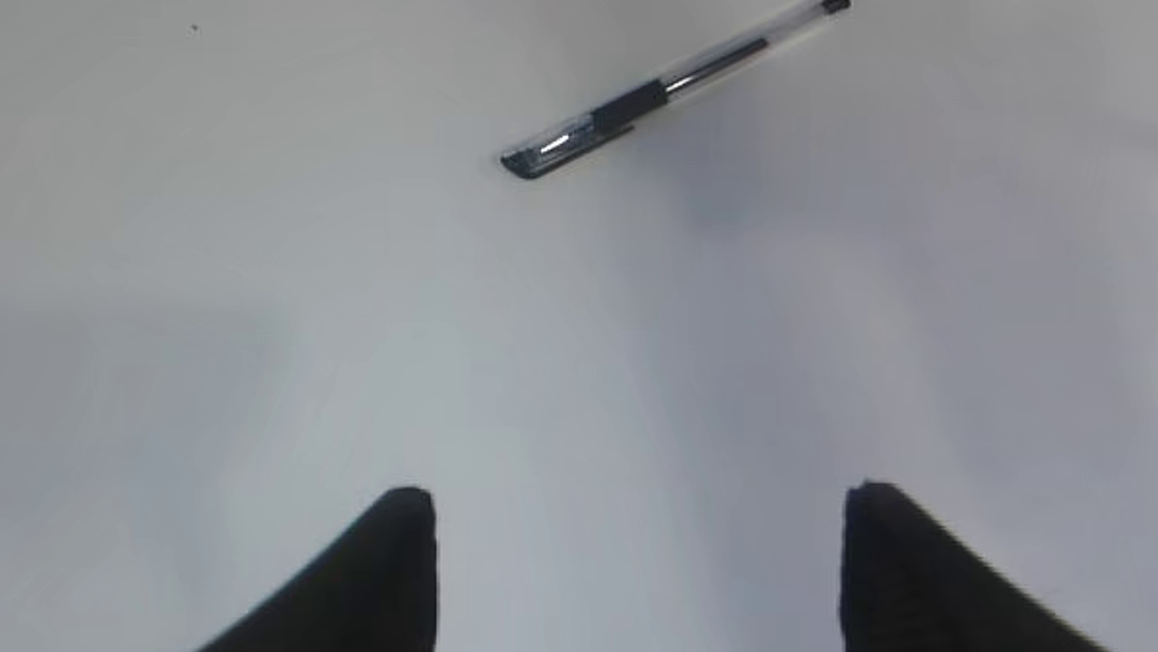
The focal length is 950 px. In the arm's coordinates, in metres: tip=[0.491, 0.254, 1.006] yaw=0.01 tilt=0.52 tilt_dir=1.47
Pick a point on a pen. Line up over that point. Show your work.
Pen: pixel (675, 76)
Where the gripper would land: (589, 484)
Offset right in the picture ~ 0.032 m
Offset up in the picture ~ 0.157 m
Picture right, in the arm's axes = (cos(yaw), sin(yaw)) = (cos(0.01), sin(0.01)) = (1.000, 0.010)
Picture up, in the arm's axes = (-sin(yaw), cos(yaw)) = (-0.010, 1.000)
Move = offset right * picture right + offset up * picture up = 0.032 * (1.000, 0.010) + 0.157 * (-0.010, 1.000) = (0.030, 0.157) m
Target = tip + move = (0.491, 0.254) + (0.030, 0.157) = (0.521, 0.411) m
Length of the move = sqrt(0.030**2 + 0.157**2) = 0.160 m
Lined up before the move (within 0.02 m)? 0.160 >= 0.02, so no
